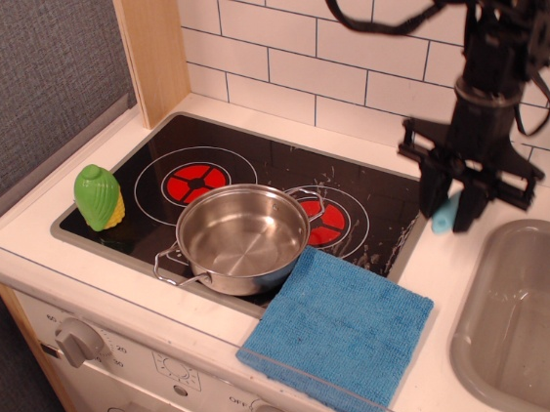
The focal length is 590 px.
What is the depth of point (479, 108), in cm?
37.2
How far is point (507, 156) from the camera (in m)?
0.396
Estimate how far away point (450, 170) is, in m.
0.418
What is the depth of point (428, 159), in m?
0.415
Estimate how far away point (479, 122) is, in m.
0.377
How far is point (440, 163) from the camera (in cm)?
41.7
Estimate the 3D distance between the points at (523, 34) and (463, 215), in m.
0.127
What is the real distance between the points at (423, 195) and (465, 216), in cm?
3.4
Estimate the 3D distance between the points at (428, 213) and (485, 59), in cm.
12.6
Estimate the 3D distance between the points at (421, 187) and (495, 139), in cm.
6.3
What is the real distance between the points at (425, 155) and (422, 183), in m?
0.021
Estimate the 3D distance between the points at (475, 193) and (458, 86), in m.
0.076
